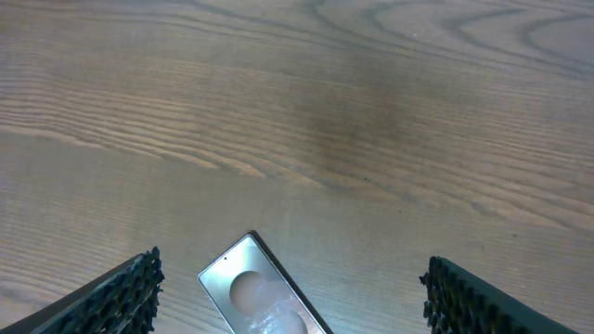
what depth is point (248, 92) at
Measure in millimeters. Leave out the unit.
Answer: 398
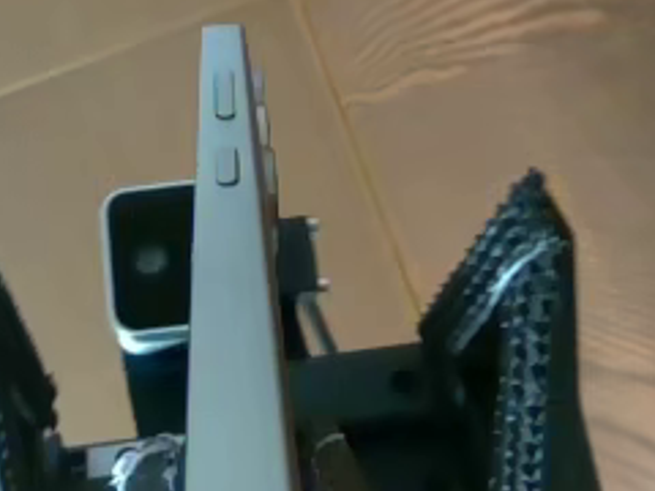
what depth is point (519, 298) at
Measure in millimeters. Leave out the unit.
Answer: 149
